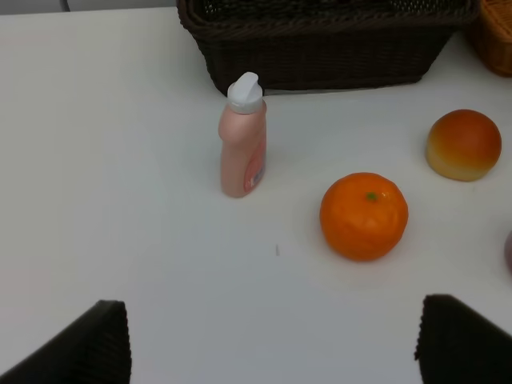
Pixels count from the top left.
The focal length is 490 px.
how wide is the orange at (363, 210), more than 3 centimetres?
yep
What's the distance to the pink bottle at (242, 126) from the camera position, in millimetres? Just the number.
389
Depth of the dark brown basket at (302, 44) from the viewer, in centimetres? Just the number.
47.4
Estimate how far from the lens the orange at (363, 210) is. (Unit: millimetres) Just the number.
384
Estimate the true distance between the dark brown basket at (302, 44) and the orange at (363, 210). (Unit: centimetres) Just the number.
18.5
